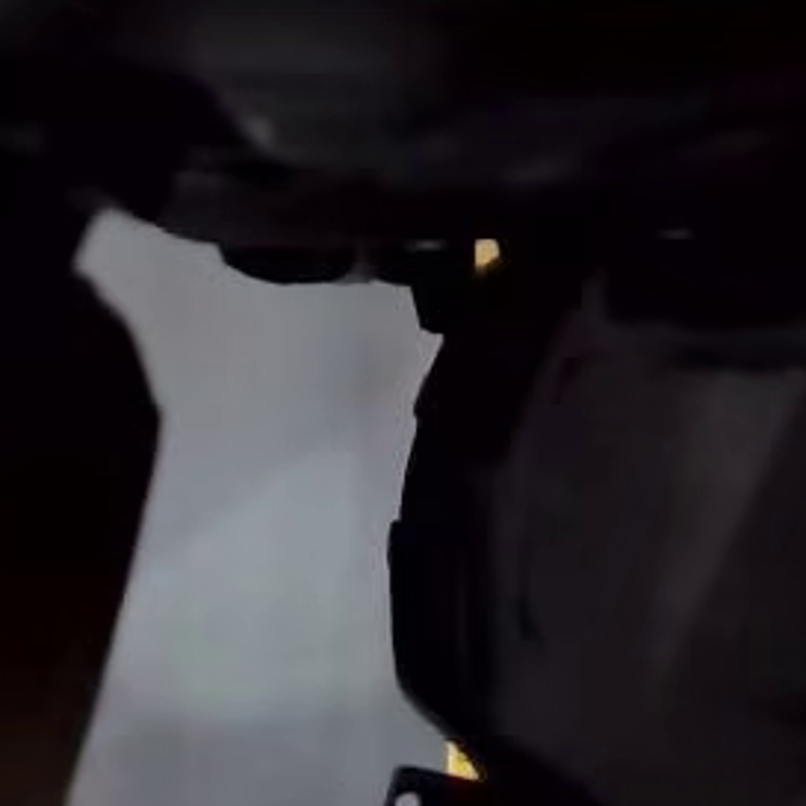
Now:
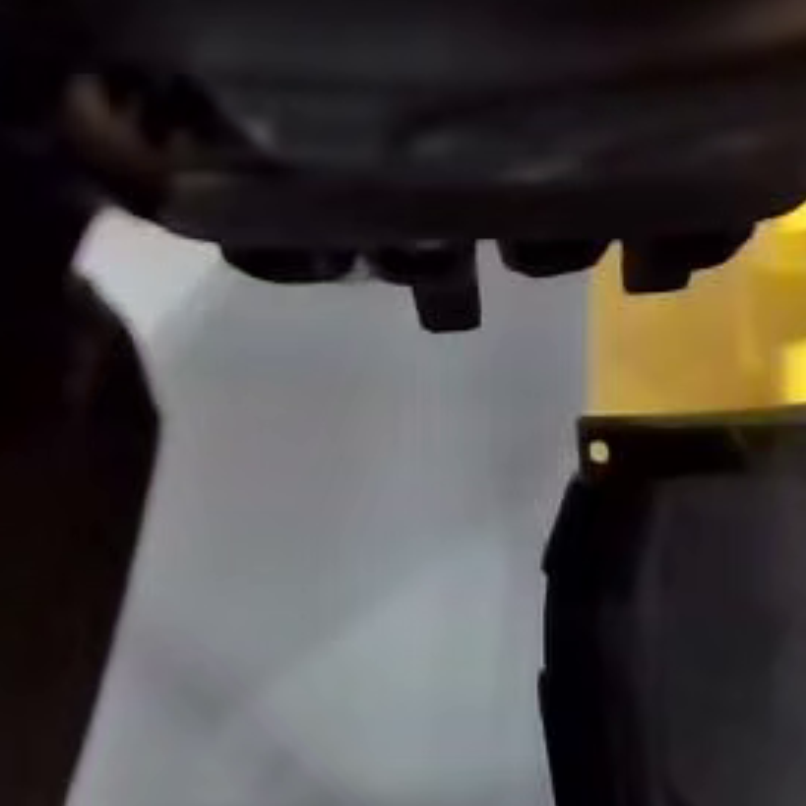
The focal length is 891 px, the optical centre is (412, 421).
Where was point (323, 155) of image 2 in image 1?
on the gripper
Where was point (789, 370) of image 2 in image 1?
hidden
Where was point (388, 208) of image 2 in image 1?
on the gripper
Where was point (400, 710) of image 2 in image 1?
[246, 625]
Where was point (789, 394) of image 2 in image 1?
hidden
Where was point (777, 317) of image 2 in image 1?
hidden
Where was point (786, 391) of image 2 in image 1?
hidden
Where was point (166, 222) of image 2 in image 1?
on the gripper
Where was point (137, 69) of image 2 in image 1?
on the gripper
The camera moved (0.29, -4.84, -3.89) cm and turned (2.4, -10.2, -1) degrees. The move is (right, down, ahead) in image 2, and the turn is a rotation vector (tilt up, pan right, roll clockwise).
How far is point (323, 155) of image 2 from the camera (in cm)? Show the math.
Same point in image 1: it moves with the camera, so can't triangulate
Depth by eye ≈ 6.2 cm
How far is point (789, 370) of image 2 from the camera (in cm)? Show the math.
Same point in image 1: hidden, so can't triangulate
Depth by eye ≈ 22.2 cm
